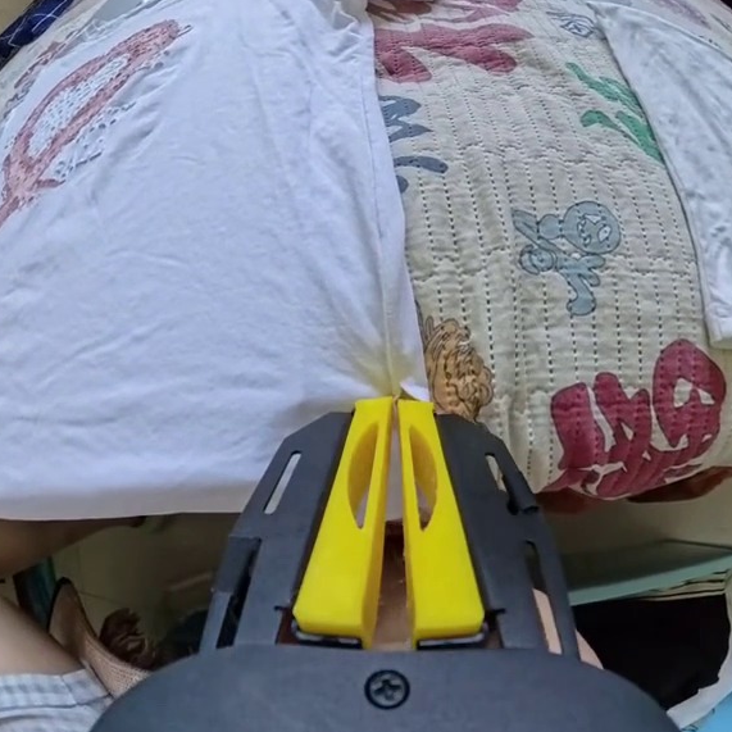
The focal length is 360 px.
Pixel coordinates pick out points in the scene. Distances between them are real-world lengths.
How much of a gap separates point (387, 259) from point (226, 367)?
185mm

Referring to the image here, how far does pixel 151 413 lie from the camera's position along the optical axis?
317 mm

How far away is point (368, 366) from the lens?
0.332 m

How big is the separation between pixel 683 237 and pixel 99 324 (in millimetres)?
705

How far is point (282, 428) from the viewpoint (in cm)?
30.6

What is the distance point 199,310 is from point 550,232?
38.0cm

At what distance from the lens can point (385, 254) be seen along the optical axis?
35.0 cm

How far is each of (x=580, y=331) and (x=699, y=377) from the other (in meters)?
0.177

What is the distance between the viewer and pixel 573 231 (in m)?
0.354

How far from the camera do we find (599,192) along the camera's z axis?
35.7 cm

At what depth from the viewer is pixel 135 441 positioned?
0.312 m

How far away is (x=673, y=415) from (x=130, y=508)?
0.624 m

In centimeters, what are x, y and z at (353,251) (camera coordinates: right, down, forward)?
(-1.4, -11.5, 35.4)

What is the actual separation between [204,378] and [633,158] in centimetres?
59.0

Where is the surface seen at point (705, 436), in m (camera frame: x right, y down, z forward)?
(0.429, 0.072, 0.318)

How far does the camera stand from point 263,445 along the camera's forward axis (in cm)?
30.3

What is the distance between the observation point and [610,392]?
32.9cm

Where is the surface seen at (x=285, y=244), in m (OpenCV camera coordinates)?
(-0.083, -0.125, 0.355)
